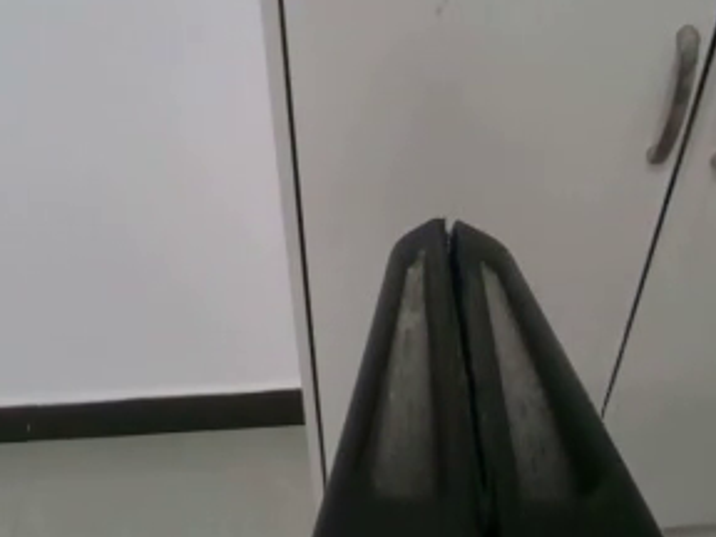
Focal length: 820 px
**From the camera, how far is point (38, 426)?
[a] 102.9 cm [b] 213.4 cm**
[a]

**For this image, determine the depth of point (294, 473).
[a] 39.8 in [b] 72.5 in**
[a]

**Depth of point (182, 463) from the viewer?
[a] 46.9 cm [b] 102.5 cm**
[b]

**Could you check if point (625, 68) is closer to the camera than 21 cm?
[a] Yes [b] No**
[b]

